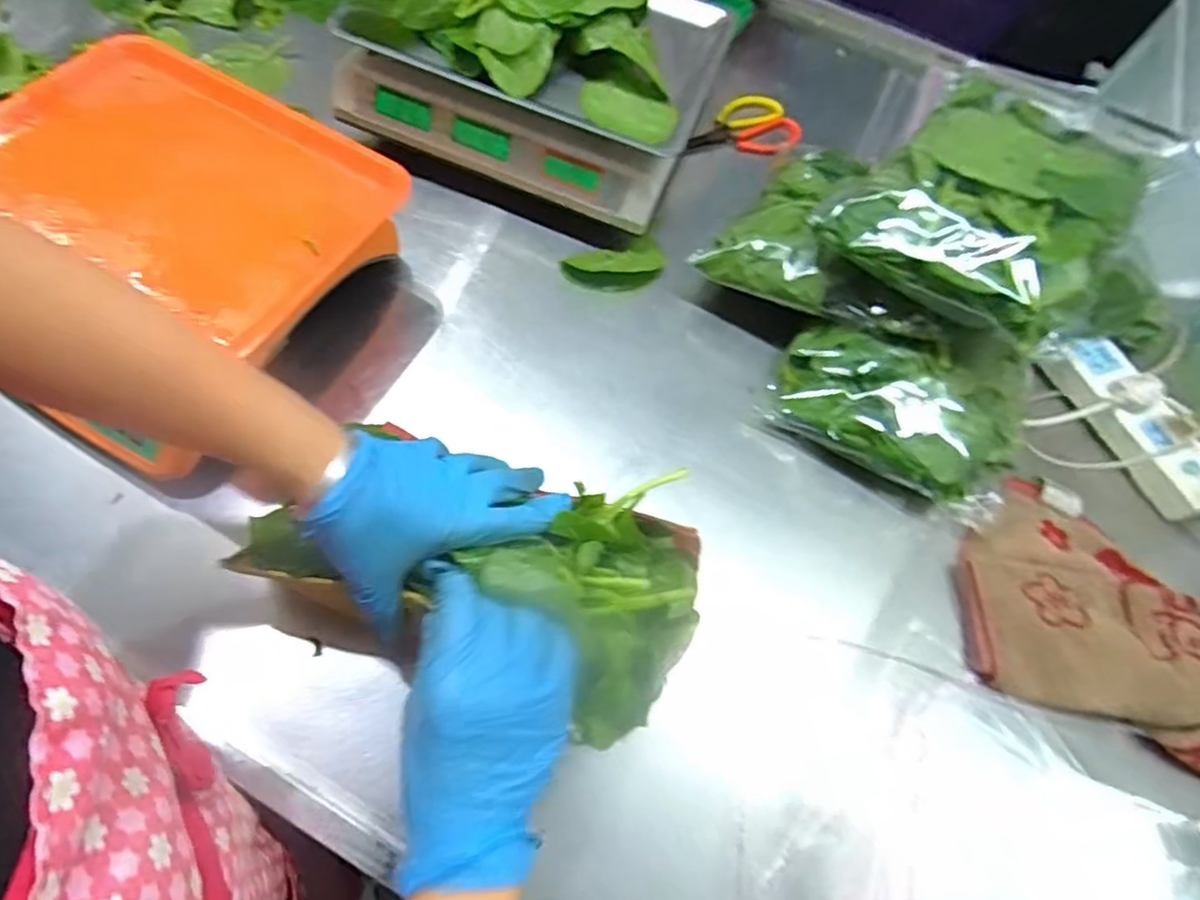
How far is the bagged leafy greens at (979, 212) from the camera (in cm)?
51.3
